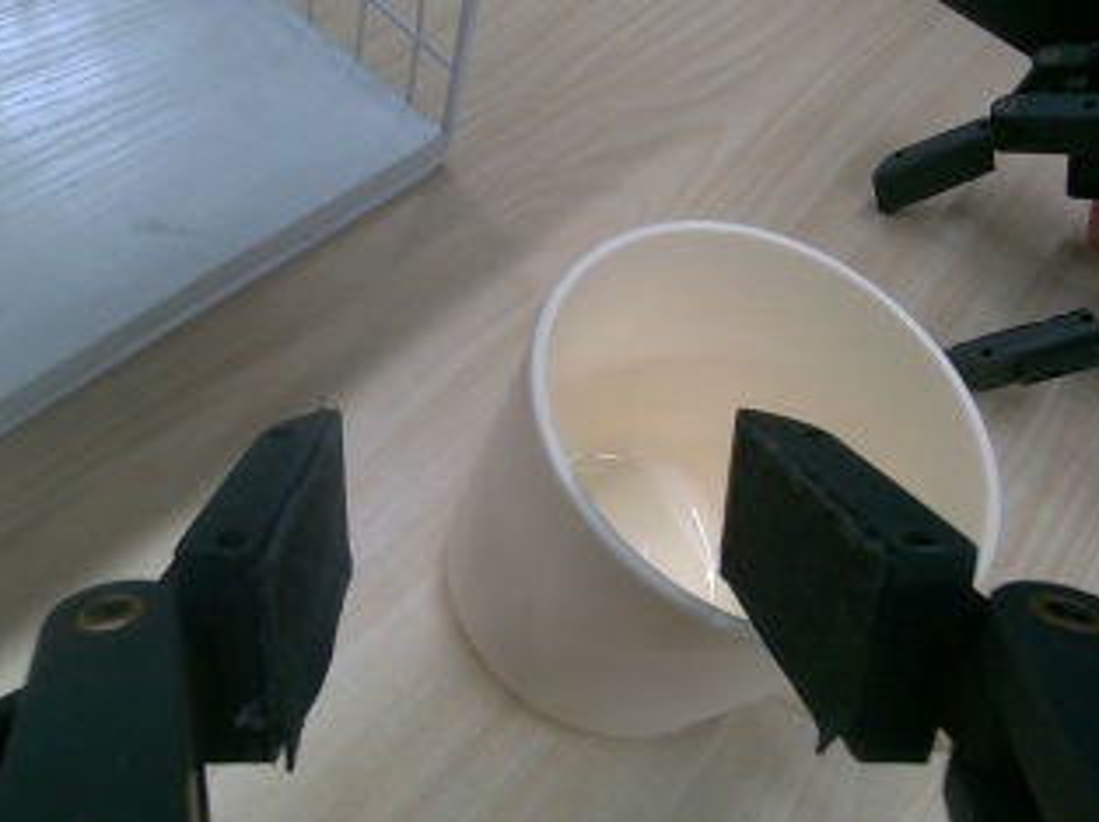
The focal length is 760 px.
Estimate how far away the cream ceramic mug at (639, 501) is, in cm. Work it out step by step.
True span ≈ 11.2 cm
Opposite edges: (458, 614), (919, 329)
Apparent span = sqrt((919 - 458)^2 + (614 - 329)^2) = 542 px
Distance from the camera = focal length * true span / apparent span = 760 * 11.2 / 542 = 15.7 cm
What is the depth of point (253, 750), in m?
0.073
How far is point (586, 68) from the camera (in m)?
0.309
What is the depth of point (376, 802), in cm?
16.9
